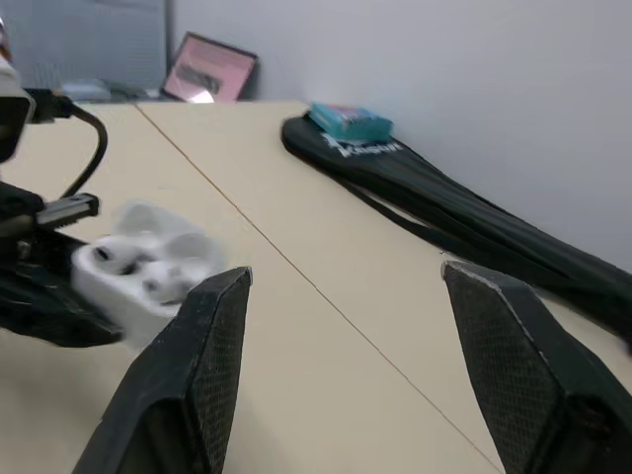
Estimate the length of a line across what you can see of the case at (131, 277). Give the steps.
Real size: about 4.9 cm
Opposite edges: (99, 309), (189, 222)
Size in pixels = sqrt((189 - 99)^2 + (309 - 222)^2) = 125 px
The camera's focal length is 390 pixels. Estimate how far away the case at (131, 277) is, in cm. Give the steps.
Distance from the camera = focal length * real size / size in pixels = 390 * 4.9 / 125 = 15.3 cm
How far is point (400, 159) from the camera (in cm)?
64.4
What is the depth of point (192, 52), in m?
1.204
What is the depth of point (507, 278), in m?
0.081
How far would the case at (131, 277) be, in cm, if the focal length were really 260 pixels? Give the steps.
Distance from the camera = focal length * real size / size in pixels = 260 * 4.9 / 125 = 10.2 cm
